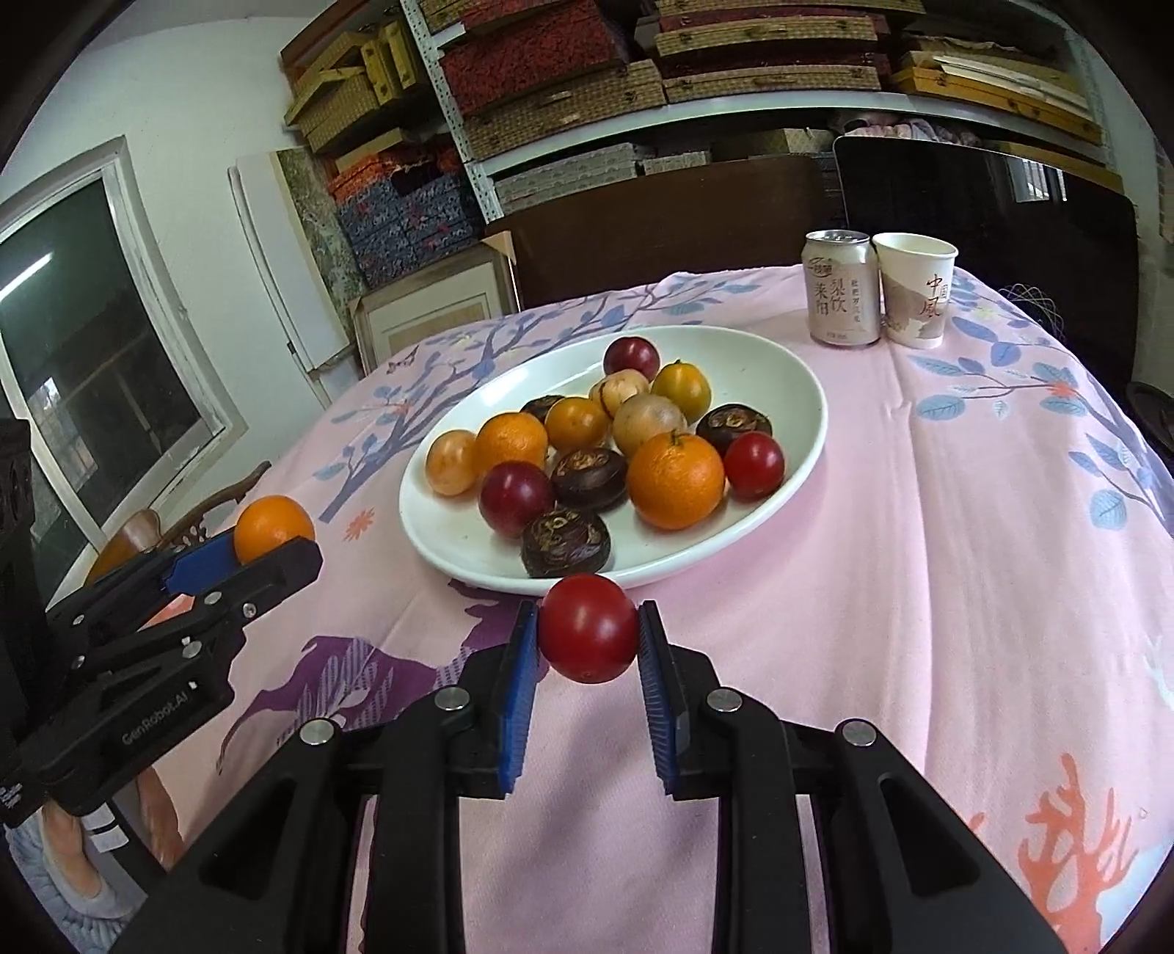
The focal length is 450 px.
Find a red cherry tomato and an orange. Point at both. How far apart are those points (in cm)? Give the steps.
Red cherry tomato: at (588, 630), depth: about 10.9 cm
Orange: at (674, 472), depth: about 19.1 cm
Difference across the image: about 5.7 cm
Depth difference = 19.1 - 10.9 = 8.2 cm
Total distance = sqrt(difference across the image^2 + depth difference^2) = sqrt(5.7^2 + 8.2^2) = 10.0 cm
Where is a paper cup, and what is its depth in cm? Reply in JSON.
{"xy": [915, 263], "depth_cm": 22.9}
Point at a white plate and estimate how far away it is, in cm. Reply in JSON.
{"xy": [748, 369], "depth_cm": 28.6}
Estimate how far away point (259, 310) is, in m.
1.042
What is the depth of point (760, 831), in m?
0.047
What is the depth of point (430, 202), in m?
1.130
